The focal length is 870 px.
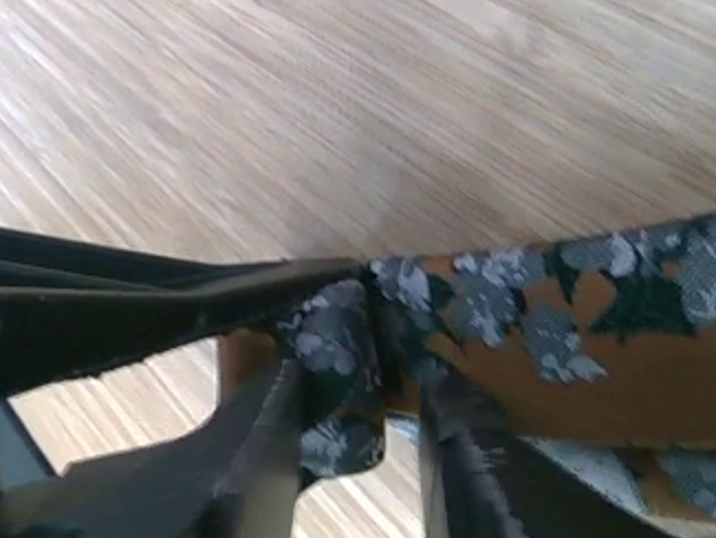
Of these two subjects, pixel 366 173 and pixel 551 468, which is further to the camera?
pixel 366 173

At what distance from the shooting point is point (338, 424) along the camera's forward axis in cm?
15.1

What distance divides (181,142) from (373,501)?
0.100 meters

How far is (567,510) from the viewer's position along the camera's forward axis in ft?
0.273

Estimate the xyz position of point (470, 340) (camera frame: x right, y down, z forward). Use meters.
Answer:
(0.019, 0.012, 0.144)

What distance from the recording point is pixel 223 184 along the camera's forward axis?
8.13 inches

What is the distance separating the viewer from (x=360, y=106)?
0.542ft

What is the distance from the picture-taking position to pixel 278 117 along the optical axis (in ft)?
0.608

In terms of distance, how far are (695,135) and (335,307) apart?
0.066m

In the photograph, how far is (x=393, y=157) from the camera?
0.161m

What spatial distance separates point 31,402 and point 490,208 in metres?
0.261

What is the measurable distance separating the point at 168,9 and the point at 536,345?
13.0cm

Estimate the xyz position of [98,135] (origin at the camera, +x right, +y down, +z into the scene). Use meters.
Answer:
(-0.076, -0.039, 0.253)

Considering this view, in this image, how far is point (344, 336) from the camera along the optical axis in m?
0.150

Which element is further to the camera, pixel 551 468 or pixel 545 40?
pixel 545 40

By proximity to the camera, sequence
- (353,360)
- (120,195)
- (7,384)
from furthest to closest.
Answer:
(120,195), (353,360), (7,384)

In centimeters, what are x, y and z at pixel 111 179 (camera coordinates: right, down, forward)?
(-7.1, -2.6, 25.1)

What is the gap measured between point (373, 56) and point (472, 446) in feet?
0.276

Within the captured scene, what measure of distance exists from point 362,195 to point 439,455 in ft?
0.226

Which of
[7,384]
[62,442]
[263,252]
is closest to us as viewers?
[7,384]

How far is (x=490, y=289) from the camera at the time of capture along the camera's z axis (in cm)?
13.9

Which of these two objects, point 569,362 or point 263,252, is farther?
point 263,252

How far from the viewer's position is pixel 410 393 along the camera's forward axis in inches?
6.25
